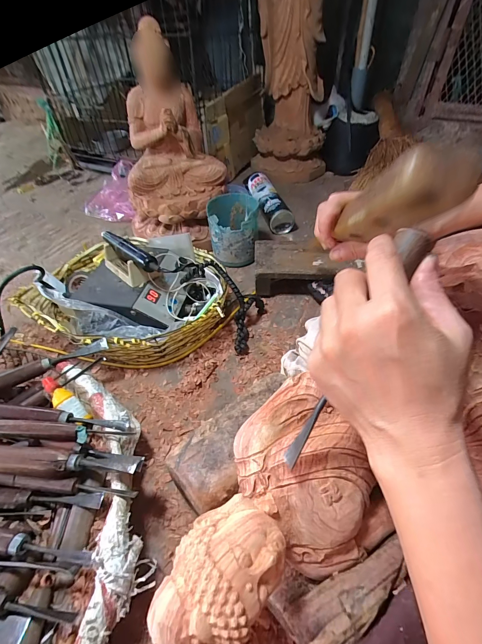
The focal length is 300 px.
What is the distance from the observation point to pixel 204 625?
0.17m

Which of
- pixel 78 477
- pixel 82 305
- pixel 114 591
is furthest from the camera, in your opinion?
pixel 82 305

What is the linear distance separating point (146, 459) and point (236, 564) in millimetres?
239

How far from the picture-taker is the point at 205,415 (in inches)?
16.85

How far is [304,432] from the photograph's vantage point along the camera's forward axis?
0.22 m

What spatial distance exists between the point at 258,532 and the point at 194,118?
0.71 meters

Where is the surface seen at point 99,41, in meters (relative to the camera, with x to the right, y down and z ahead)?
(-0.295, -0.582, 0.632)

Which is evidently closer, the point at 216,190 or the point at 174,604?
the point at 174,604

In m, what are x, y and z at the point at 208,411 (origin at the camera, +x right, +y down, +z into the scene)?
(-0.046, 0.127, 0.431)

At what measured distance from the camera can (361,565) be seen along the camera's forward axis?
0.24 meters

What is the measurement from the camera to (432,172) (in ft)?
0.54

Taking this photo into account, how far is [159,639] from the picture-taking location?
0.564ft

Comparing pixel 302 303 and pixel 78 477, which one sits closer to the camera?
pixel 78 477

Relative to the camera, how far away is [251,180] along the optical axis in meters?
0.85

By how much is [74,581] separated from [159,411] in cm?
19.7

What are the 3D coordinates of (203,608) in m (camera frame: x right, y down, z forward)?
(-0.021, 0.163, 0.173)

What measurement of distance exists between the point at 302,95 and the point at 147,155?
56.1cm

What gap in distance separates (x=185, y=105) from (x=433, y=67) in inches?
37.47

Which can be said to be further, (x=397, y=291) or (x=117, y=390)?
(x=117, y=390)

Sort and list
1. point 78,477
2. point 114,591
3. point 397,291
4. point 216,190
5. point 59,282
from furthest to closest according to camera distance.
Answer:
point 216,190 → point 59,282 → point 78,477 → point 114,591 → point 397,291

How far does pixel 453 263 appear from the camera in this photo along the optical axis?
29.9cm

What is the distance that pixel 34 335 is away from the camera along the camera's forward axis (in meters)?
0.53

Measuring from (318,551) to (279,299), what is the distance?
1.413 feet
